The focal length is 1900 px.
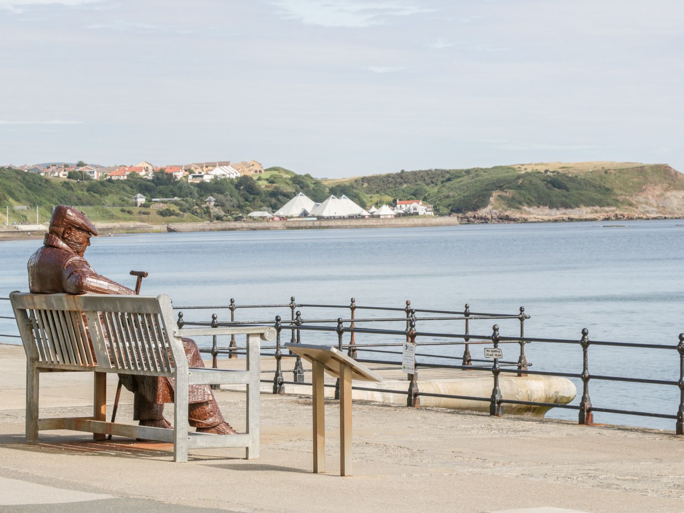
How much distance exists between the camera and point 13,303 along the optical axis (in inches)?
684

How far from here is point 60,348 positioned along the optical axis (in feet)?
55.5

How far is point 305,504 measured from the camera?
12.6 m

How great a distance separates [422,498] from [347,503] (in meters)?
0.64

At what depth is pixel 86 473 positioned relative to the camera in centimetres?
1453

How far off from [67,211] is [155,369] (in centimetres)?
190

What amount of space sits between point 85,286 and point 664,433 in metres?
7.51

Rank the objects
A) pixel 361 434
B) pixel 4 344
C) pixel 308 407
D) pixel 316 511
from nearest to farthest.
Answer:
pixel 316 511 → pixel 361 434 → pixel 308 407 → pixel 4 344

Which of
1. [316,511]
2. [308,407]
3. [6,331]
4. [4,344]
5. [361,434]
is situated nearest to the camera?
[316,511]

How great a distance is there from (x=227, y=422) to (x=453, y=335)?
7264 mm

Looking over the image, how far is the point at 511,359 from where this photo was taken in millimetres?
62860

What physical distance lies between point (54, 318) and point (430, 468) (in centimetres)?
365

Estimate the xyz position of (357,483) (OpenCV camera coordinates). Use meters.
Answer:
(0.12, 1.69, 14.12)

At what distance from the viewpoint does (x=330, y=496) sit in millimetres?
13096

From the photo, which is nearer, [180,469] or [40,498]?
[40,498]

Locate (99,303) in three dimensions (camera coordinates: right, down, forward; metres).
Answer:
(-2.02, 0.39, 15.83)

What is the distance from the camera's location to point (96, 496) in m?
12.7

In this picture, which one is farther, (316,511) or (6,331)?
(6,331)

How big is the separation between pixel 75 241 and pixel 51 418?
6.57ft

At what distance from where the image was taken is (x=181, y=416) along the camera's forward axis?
1510cm

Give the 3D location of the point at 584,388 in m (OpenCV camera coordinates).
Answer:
(2.86, 1.55, 22.36)

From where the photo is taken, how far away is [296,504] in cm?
1254

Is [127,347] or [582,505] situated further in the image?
[127,347]
